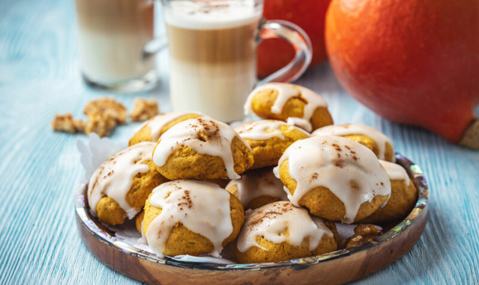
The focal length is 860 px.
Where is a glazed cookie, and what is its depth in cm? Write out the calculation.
Location: (334, 177)
Edges: (280, 161), (389, 195)
Size in pixels = √((389 - 280)² + (195 - 161)²) = 114 px
Actual size ≈ 6.3 cm
Distance = focal length · actual size / size in pixels = 860 · 6.3 / 114 = 47.5 cm
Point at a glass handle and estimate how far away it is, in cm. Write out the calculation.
Location: (296, 44)
Edges: (279, 20), (296, 79)
Size in pixels = √((296 - 279)² + (79 - 20)²) = 61 px
Actual size ≈ 4.7 cm
Distance = focal length · actual size / size in pixels = 860 · 4.7 / 61 = 66.3 cm
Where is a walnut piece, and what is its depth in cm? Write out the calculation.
Location: (106, 110)
Edges: (85, 105), (126, 114)
Size in pixels = √((126 - 85)² + (114 - 105)²) = 42 px
Actual size ≈ 3.4 cm
Distance = focal length · actual size / size in pixels = 860 · 3.4 / 42 = 69.6 cm
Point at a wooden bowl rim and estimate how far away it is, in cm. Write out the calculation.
Location: (295, 263)
Edges: (91, 234), (424, 212)
Size in pixels = √((424 - 91)² + (234 - 212)²) = 334 px
Actual size ≈ 18.5 cm
Distance = focal length · actual size / size in pixels = 860 · 18.5 / 334 = 47.6 cm
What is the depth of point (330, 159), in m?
0.469
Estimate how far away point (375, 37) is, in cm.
61.1
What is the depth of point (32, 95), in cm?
74.3
